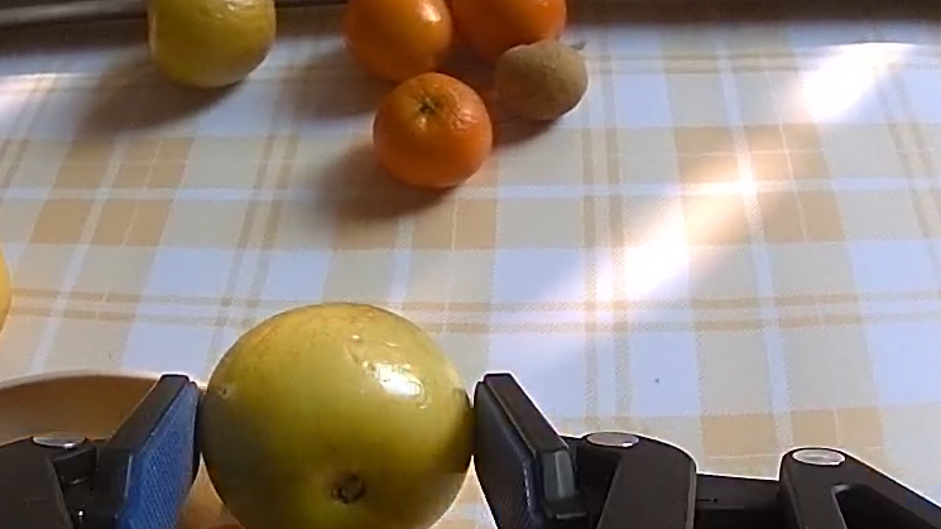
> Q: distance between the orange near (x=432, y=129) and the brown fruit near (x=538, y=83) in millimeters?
41
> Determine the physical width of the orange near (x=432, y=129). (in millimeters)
36
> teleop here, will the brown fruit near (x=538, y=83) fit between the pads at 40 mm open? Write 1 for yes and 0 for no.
1
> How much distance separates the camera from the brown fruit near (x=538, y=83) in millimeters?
294
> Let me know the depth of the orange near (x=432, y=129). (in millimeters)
281
